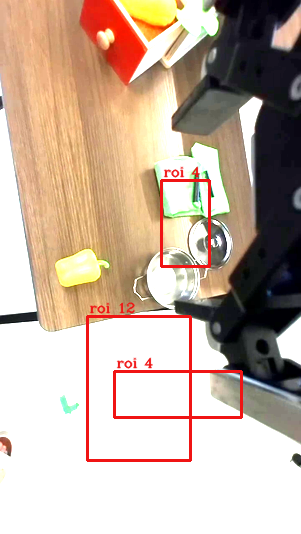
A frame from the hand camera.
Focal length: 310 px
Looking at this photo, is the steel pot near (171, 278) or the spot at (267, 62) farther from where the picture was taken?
the steel pot near (171, 278)
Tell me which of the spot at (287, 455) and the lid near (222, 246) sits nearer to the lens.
the lid near (222, 246)
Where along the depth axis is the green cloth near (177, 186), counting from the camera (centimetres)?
54.1 cm
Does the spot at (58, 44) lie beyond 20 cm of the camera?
yes
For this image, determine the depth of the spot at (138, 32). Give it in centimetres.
42.7 cm
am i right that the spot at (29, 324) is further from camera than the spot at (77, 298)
yes
